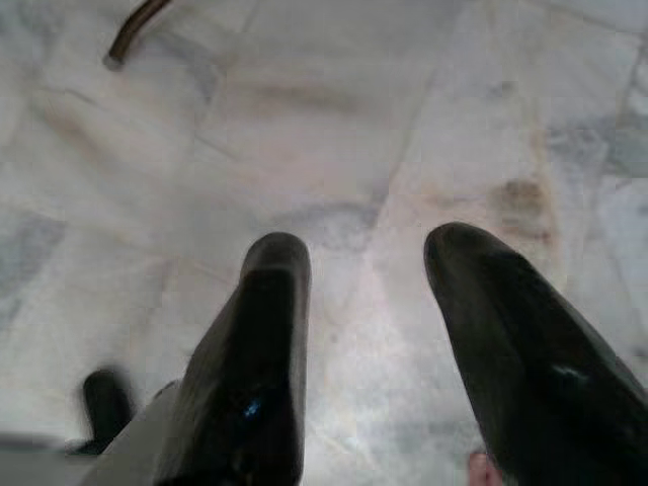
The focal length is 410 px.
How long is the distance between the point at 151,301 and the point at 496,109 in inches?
24.80

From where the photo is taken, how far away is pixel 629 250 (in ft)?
2.12

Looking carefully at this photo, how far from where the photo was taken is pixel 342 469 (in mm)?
603

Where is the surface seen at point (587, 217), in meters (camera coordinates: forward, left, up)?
(0.651, -0.423, 0.036)

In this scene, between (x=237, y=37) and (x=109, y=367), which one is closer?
(x=109, y=367)

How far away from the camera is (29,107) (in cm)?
66.8

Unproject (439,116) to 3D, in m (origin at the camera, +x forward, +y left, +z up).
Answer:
(0.665, -0.189, 0.200)

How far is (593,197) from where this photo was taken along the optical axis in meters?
0.66

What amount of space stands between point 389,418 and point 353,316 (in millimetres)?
159

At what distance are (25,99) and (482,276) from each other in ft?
2.71

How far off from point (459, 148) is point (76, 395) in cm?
70.4

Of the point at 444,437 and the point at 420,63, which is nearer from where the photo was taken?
the point at 444,437

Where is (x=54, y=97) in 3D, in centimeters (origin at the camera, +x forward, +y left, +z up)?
(67.0, 44.4, 23.4)

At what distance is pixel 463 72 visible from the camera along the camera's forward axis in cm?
67.6

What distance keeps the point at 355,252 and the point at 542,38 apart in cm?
49.0

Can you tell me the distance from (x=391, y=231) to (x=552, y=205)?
0.868 ft

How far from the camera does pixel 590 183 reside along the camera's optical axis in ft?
2.16

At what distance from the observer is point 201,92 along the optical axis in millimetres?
668

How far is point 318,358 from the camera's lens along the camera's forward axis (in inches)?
24.36

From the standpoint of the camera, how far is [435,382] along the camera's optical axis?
614 millimetres
